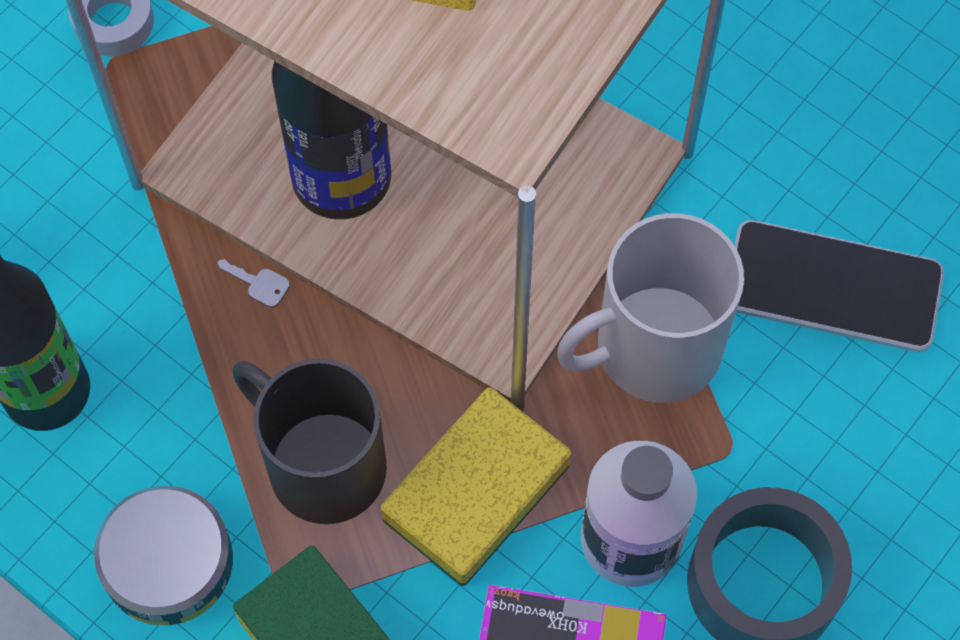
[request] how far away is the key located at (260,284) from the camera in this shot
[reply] ~1.34 m
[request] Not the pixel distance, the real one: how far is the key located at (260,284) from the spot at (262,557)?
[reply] ~0.19 m
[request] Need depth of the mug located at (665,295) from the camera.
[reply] ~1.34 m
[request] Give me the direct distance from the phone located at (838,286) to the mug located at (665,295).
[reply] ~0.12 m
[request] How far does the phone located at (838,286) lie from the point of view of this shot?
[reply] ~1.34 m
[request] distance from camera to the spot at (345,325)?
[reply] ~1.34 m
